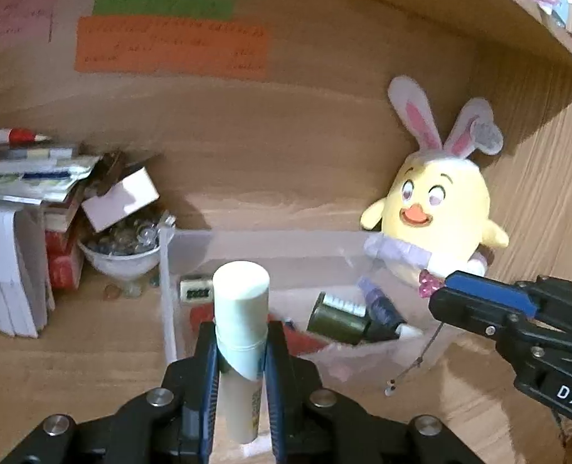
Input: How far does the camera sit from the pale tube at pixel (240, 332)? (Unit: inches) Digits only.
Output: 3.9
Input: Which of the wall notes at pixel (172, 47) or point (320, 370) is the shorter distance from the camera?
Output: point (320, 370)
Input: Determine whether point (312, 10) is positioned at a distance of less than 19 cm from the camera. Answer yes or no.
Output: no
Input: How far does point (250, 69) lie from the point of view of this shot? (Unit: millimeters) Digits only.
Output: 348
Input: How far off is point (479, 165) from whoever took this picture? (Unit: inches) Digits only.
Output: 17.3
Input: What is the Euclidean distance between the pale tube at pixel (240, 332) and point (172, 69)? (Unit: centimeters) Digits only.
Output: 31.6
